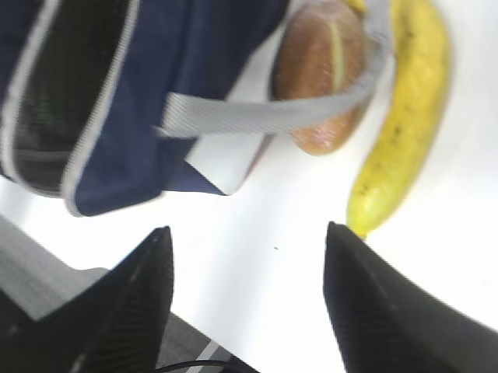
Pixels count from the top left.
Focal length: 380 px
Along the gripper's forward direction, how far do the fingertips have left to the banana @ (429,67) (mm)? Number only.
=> 146
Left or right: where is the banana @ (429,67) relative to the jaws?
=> right
